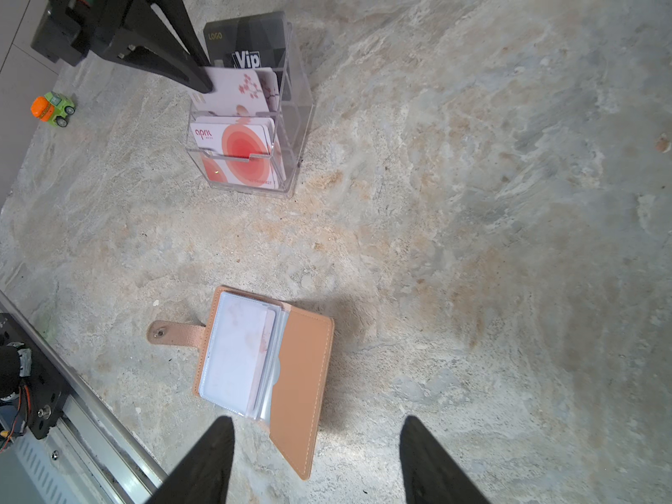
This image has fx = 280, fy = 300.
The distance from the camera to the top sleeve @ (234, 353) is 25.6 cm.
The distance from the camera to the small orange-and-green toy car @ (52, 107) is 42.4 cm.
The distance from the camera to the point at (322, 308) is 25.4 cm.
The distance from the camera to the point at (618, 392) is 18.9 cm.
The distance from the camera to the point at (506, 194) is 23.1 cm.
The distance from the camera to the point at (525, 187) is 22.8 cm.
